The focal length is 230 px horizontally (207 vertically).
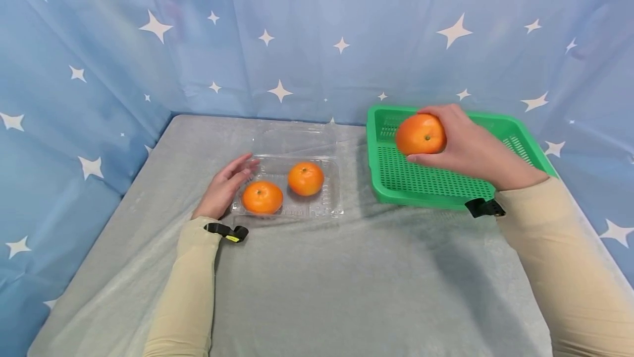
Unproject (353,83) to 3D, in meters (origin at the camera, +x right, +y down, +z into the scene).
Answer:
(0.101, -0.246, 0.549)

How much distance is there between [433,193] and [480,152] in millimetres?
159

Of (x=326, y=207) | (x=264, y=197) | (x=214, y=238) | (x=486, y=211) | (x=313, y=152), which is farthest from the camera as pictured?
(x=313, y=152)

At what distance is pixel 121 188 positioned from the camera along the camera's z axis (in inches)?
19.82

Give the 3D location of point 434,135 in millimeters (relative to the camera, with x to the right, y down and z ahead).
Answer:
(175, -68, 330)

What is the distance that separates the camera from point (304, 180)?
0.46 metres

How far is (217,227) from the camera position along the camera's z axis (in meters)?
0.41

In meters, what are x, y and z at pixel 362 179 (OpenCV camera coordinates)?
(0.122, 0.002, 0.547)

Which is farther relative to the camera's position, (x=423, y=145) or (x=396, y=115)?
(x=396, y=115)

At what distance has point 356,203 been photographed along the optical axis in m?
0.51

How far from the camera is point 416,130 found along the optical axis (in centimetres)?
34.2

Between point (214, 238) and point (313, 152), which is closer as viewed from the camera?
point (214, 238)

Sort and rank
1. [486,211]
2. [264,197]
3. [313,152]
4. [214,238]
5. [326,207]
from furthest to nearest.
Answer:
[313,152], [326,207], [264,197], [214,238], [486,211]

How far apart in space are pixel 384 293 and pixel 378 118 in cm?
40.3

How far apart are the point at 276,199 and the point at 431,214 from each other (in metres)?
0.33

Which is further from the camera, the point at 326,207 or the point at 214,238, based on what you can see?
the point at 326,207

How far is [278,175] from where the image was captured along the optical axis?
1.775 feet

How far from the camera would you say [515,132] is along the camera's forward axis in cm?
51.5

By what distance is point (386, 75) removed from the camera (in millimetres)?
527

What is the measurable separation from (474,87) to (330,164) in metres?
0.38

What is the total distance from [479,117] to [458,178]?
0.21 meters

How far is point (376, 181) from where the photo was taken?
41.9 cm

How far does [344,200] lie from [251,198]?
198mm
